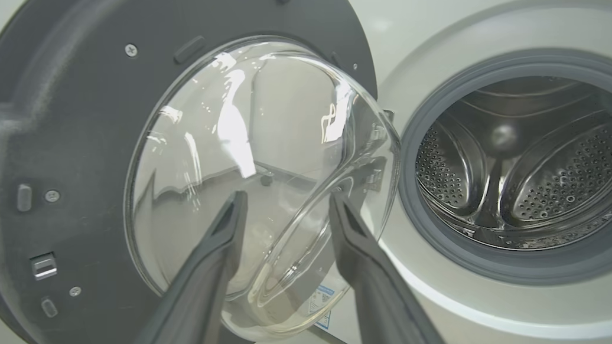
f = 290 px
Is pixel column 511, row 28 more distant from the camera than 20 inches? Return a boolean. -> False
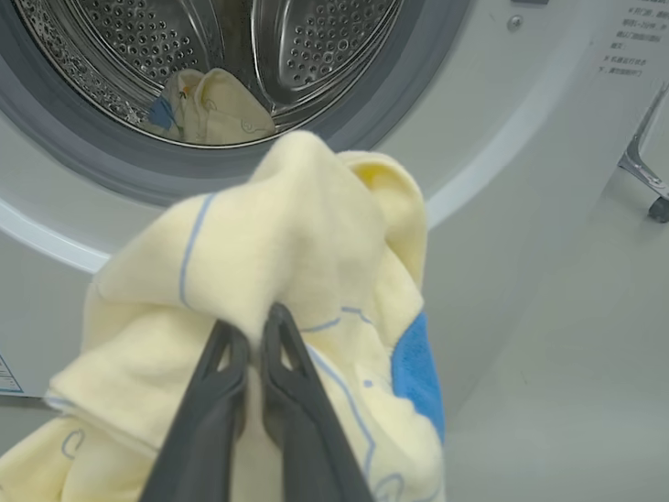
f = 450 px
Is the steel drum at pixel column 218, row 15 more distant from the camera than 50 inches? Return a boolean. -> False
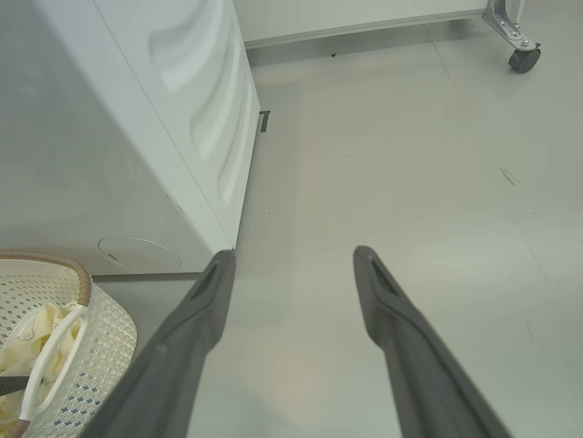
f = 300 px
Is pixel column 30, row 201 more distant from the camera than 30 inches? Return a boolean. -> False
